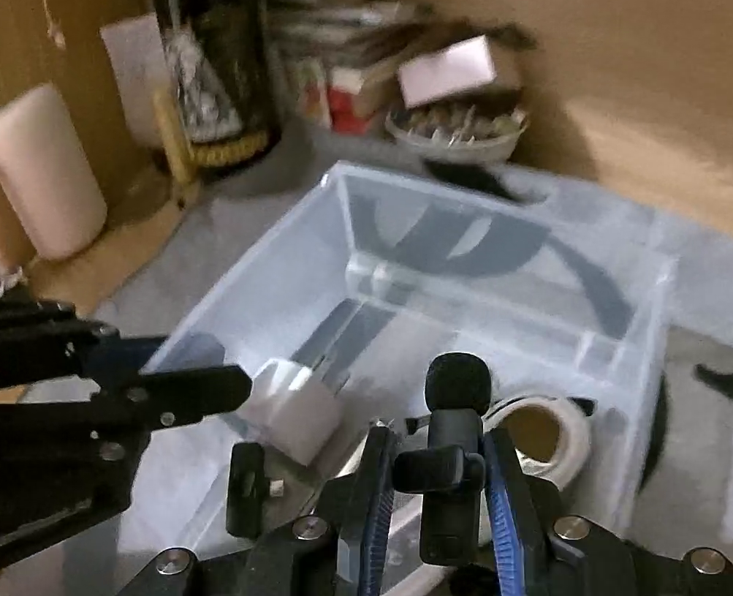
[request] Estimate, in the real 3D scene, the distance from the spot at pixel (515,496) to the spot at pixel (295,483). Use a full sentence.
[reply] The segment joining the spot at pixel (515,496) and the spot at pixel (295,483) has a length of 127 mm.
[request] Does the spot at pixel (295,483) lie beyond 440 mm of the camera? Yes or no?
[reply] No
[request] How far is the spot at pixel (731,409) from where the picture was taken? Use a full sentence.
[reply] From the lens, the spot at pixel (731,409) is about 172 mm away.
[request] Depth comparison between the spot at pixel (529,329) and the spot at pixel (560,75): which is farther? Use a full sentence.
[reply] Of the spot at pixel (529,329) and the spot at pixel (560,75), the more remote from the camera is the spot at pixel (560,75).
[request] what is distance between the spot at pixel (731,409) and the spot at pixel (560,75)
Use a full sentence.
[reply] The 3D distance between the spot at pixel (731,409) and the spot at pixel (560,75) comes to 272 mm.
